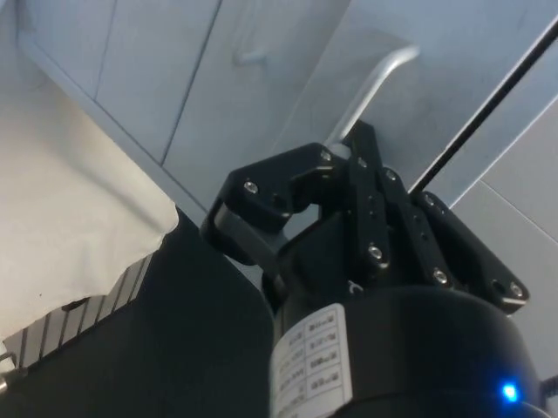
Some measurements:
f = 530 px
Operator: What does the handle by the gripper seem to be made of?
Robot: It seems to be made of metal.
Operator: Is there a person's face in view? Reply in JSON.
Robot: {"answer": "no"}
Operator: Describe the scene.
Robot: A black robotic gripper is holding or touching a metal bar handle on a pale grey panel that looks like a cabinet front. Another similar handle is visible further back. A pale sheet-like item hangs at the left, next to a dark area and a striped edge.
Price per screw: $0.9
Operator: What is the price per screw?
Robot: $0.9
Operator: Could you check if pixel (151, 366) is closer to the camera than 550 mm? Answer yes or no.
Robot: no
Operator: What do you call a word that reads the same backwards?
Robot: A palindrome
